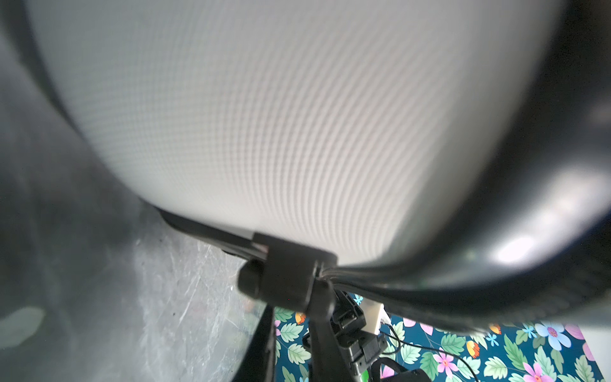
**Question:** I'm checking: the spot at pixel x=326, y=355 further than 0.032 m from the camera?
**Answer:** yes

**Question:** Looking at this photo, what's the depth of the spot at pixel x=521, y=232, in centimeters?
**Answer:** about 4.3 cm

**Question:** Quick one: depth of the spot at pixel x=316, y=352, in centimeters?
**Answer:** about 6.7 cm

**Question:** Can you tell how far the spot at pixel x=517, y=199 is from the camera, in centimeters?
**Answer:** about 4.1 cm

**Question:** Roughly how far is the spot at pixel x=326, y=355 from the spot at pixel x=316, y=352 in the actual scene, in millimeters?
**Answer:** about 3 mm

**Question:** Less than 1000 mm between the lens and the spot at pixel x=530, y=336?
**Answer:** yes

